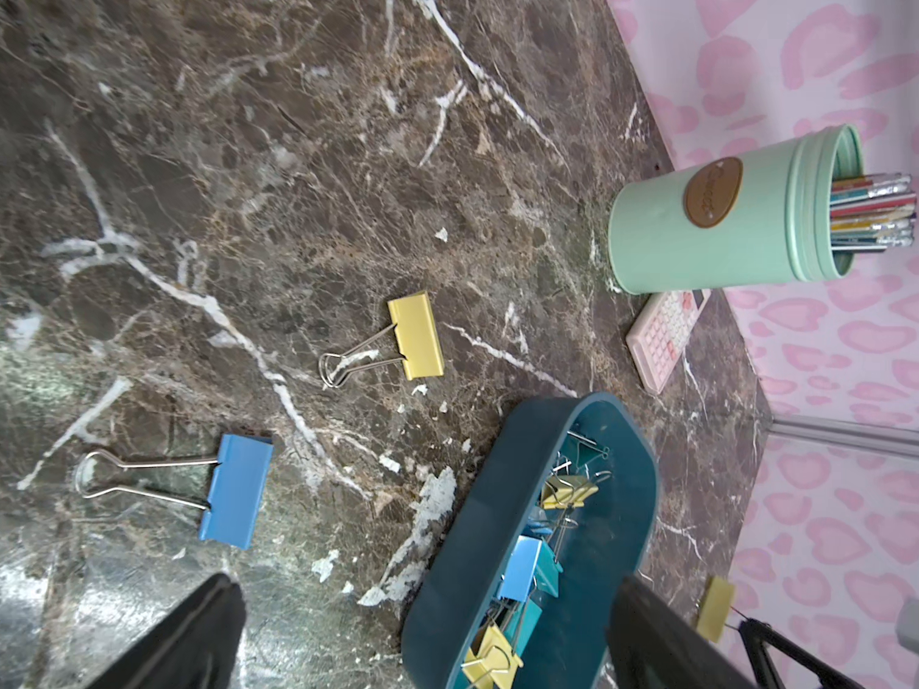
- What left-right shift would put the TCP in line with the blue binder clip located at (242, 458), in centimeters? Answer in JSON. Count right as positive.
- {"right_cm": -9.1}
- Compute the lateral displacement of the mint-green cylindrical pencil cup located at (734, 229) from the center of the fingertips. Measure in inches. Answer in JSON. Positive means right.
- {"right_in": 9.6}
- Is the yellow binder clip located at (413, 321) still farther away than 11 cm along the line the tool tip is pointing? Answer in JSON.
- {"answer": true}
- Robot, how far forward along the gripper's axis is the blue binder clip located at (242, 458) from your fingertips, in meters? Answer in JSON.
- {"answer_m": 0.104}
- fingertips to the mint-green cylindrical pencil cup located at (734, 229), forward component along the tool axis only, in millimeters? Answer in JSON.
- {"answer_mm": 265}
